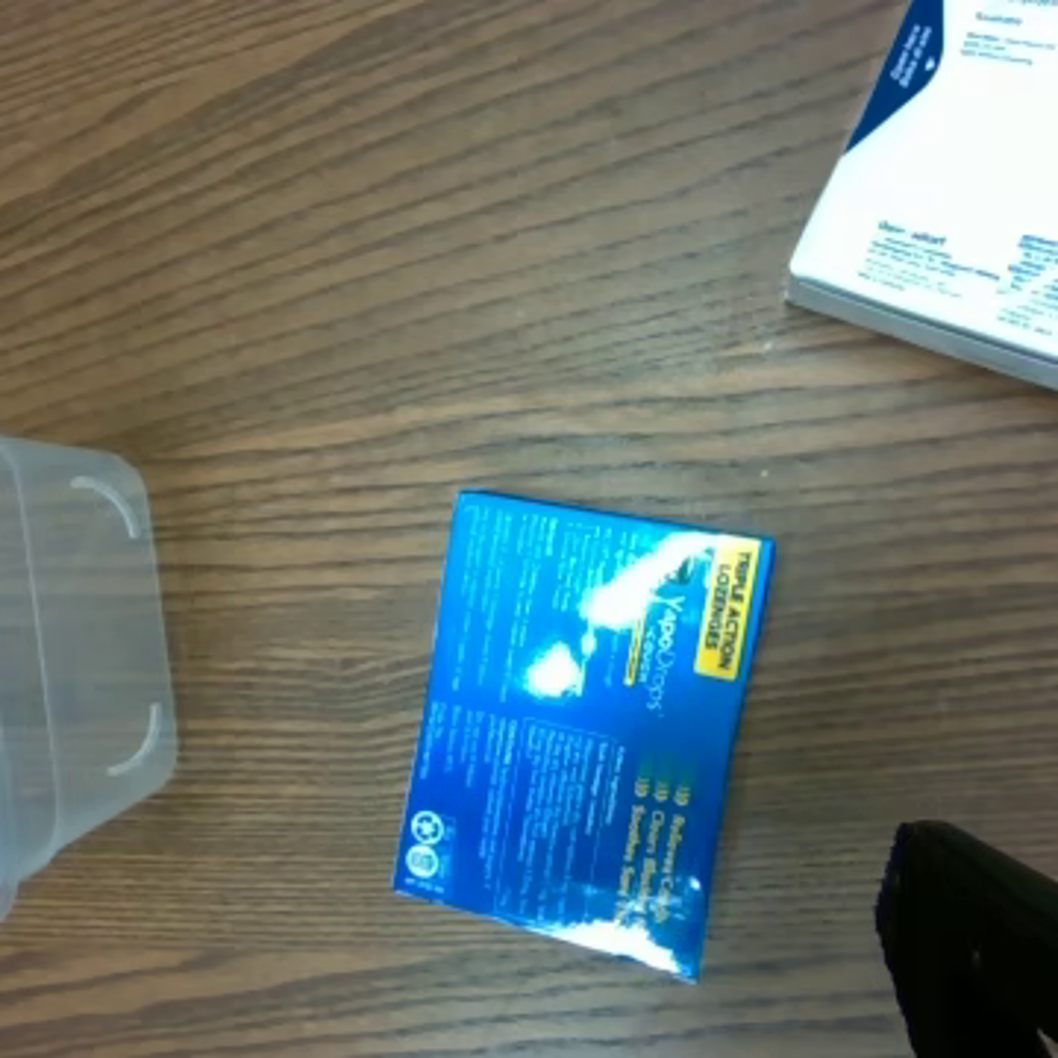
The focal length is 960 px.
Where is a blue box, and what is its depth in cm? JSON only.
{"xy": [603, 603], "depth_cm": 24.0}
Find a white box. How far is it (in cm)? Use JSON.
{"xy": [1047, 171], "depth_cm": 20.1}
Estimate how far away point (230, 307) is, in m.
0.30
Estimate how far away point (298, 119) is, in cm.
29.7
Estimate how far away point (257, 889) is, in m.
0.30
